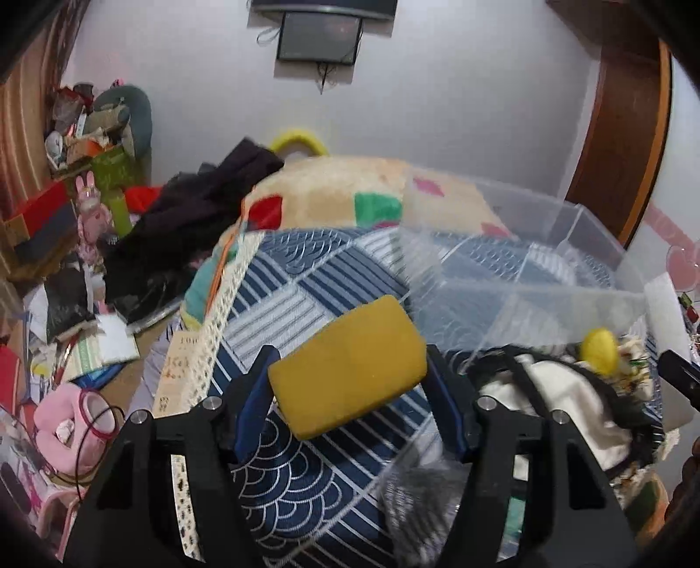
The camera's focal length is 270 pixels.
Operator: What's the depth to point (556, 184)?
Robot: 1.656 m
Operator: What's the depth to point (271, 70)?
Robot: 1.025 m
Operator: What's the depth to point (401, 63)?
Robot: 1.076 m
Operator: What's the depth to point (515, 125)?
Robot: 1.334 m
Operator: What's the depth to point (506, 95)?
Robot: 1.196 m
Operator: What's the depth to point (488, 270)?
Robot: 0.246 m
